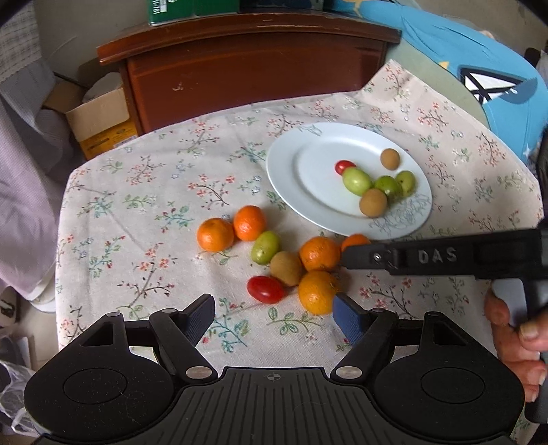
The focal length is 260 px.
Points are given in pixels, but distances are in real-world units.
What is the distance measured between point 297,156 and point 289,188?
0.063 meters

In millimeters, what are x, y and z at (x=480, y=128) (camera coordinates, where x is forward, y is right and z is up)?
(267, 312, 165)

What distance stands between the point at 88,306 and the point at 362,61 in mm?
538

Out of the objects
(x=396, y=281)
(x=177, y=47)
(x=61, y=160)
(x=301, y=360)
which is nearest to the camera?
(x=301, y=360)

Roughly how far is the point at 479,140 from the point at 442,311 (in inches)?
11.12

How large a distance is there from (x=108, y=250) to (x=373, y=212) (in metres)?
0.272

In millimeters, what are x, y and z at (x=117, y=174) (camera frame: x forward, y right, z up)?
(291, -212, 84)

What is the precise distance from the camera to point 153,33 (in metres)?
0.205

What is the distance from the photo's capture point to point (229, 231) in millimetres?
221

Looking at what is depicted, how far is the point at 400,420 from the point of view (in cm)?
3.9

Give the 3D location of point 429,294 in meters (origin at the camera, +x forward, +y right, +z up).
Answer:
(0.206, 0.146, -0.055)

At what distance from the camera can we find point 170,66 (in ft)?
0.857

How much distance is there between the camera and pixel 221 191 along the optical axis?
272 mm

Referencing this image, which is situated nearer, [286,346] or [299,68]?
[286,346]

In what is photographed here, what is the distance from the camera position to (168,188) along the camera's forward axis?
27.5 cm

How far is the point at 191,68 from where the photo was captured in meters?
0.278

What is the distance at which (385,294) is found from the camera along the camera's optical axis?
207mm

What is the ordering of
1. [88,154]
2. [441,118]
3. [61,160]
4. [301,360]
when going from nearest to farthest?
[301,360] < [441,118] < [61,160] < [88,154]

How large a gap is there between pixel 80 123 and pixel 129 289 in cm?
37.3

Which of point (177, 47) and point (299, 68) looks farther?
point (299, 68)

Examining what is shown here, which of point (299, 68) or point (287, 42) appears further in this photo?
point (299, 68)

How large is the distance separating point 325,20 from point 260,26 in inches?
4.04

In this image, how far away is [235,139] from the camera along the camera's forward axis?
0.330 m
